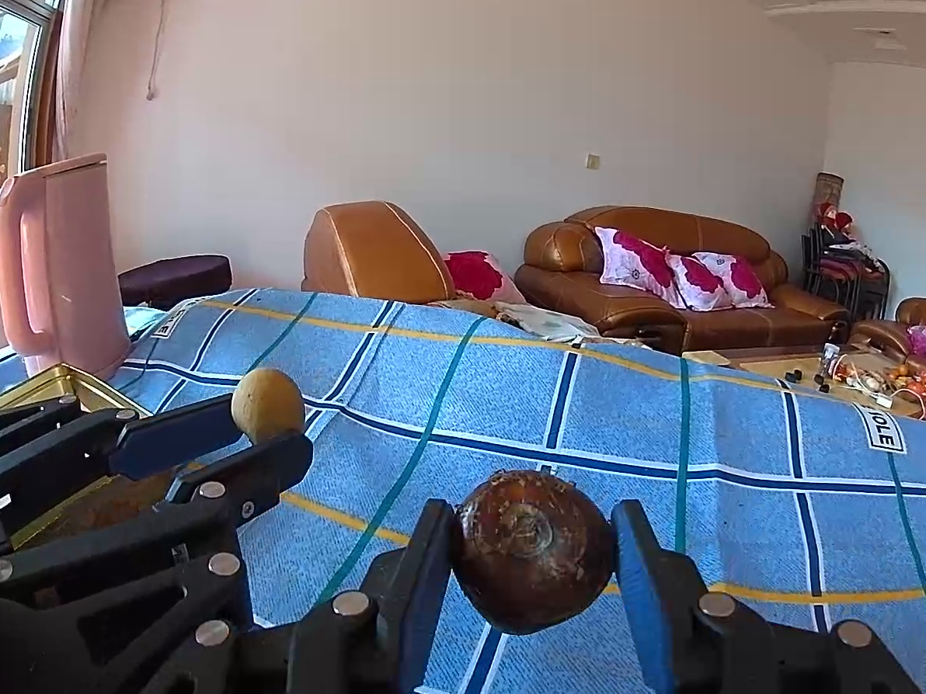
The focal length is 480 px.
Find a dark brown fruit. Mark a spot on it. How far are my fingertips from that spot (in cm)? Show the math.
Where the fingertips would meet: at (533, 521), depth: about 12.9 cm
Dark brown fruit: at (534, 546), depth: about 10.7 cm
Forward = object depth - fingertip depth = 10.7 - 12.9 = -2.2 cm
Right of the fingertips: about 0.0 cm
Down from the fingertips: about 0.0 cm
Distance = sqrt(forward^2 + right^2 + down^2) = sqrt((-2.2)^2 + 0.0^2 + 0.0^2) = 2.2 cm
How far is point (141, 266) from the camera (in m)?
1.798
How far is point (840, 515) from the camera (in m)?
0.231
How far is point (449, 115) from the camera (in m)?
2.199
